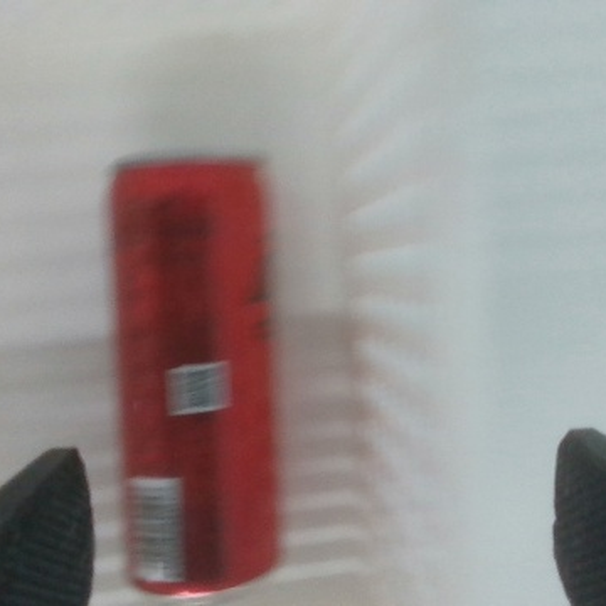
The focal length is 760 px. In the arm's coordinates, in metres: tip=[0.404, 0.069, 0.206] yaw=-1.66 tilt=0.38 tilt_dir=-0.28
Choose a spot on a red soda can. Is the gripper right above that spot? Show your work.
Red soda can: pixel (191, 371)
Where the gripper would land: (288, 390)
Gap right in the picture: about -0.030 m
Gap up in the picture: about 0.013 m
Picture right, in the arm's axes = (cos(yaw), sin(yaw)) = (cos(-1.66), sin(-1.66)) = (-0.089, -0.996)
Picture up, in the arm's axes = (-sin(yaw), cos(yaw)) = (0.996, -0.089)
Move = gap right * picture right + gap up * picture up = -0.030 * (-0.089, -0.996) + 0.013 * (0.996, -0.089) = (0.016, 0.029) m
New position = tip + move = (0.404, 0.069) + (0.016, 0.029) = (0.420, 0.098) m
Length of the move = sqrt(0.016^2 + 0.029^2) = 0.033 m
Lined up (within 0.02 m)? 0.033 >= 0.02, so no
